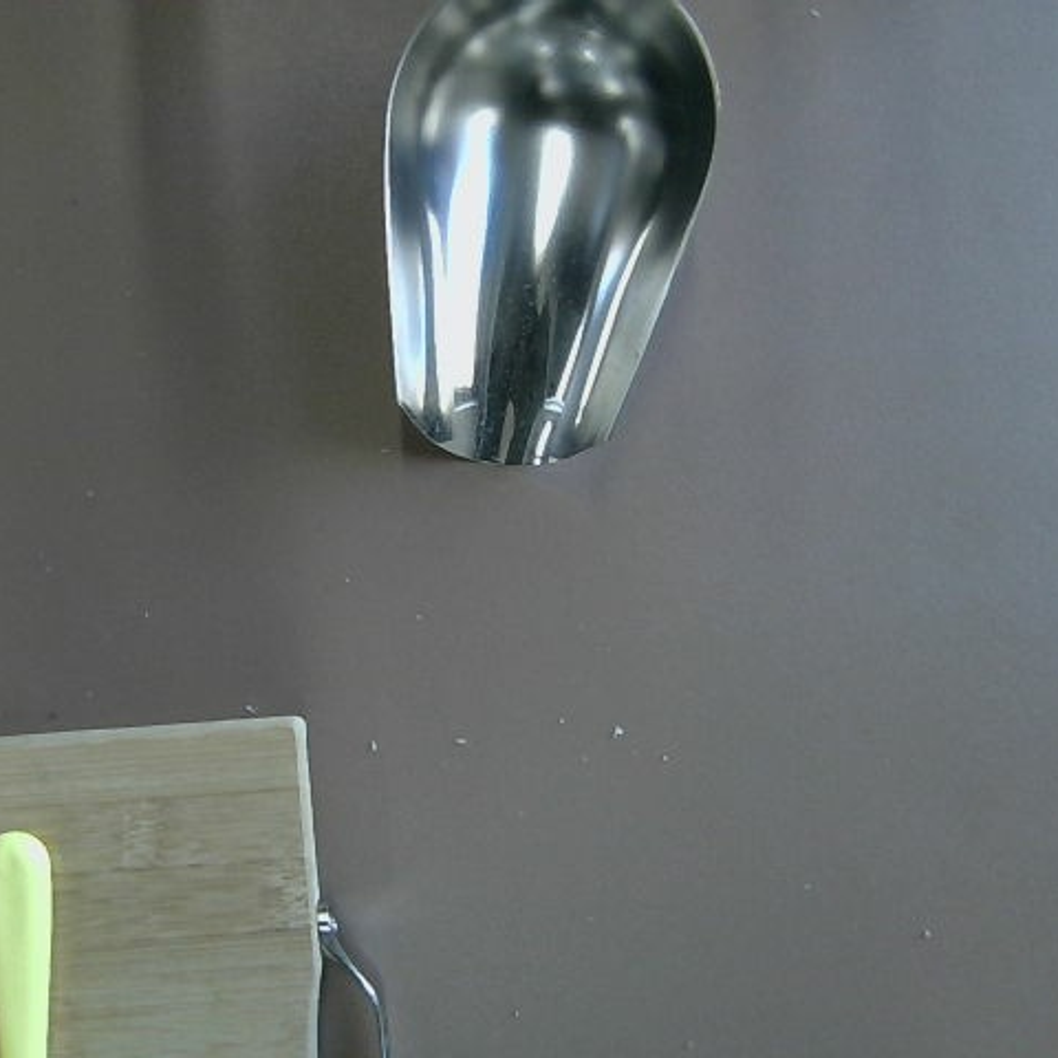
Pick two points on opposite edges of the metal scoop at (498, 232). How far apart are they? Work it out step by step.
Actual span ≈ 8.9 cm
Edge pixels: (389, 232), (686, 232)
Span in pixels = 686 - 389 = 297 px
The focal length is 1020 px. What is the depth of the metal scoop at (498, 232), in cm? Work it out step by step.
Depth = focal length × actual span / span in pixels = 1020 × 8.9 / 297 = 30.6 cm
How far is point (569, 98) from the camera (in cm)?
30.7
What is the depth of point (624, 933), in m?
0.334
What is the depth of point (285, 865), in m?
0.322
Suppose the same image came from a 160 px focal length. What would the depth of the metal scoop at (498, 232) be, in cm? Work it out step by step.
Depth = focal length × actual span / span in pixels = 160 × 8.9 / 297 = 4.8 cm
